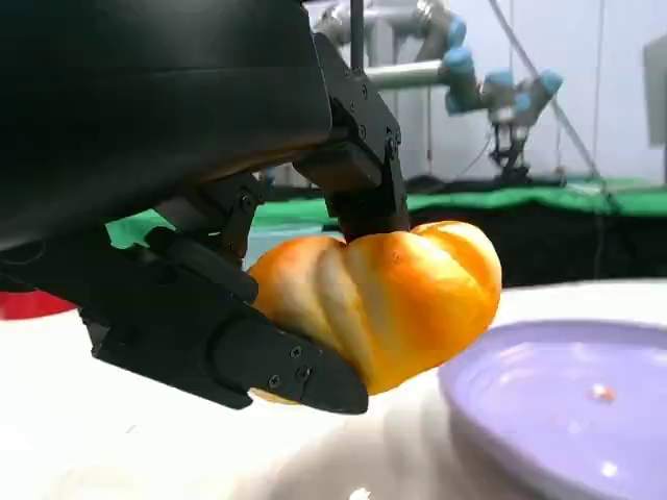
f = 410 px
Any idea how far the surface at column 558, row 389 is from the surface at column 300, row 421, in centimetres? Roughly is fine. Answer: My estimate is 16 centimetres.
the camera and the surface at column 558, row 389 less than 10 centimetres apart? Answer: no
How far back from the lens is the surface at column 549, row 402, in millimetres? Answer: The camera is 232 millimetres from the surface at column 549, row 402.
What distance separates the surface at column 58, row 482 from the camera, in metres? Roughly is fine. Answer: The depth is 0.19 metres.
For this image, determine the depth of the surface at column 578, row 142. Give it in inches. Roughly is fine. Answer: It's roughly 69 inches from the lens.
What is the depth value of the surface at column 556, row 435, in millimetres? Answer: The camera is 203 millimetres from the surface at column 556, row 435.
